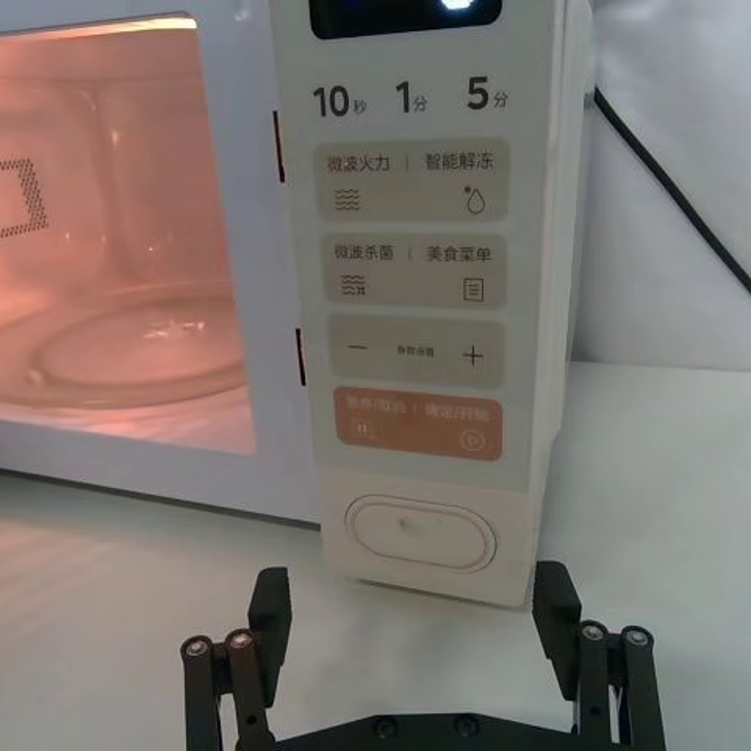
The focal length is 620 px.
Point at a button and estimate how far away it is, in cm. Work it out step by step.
Position in the image: (418, 537)
Edges: (347, 520), (495, 545)
Apparent size = sqrt((495 - 347)^2 + (545 - 520)^2) = 150 px
True size: about 5.6 cm
Depth = focal length * true size / apparent size = 620 * 5.6 / 150 = 23.1 cm
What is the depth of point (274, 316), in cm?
20.8
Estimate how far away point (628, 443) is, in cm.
35.3
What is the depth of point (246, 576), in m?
0.267
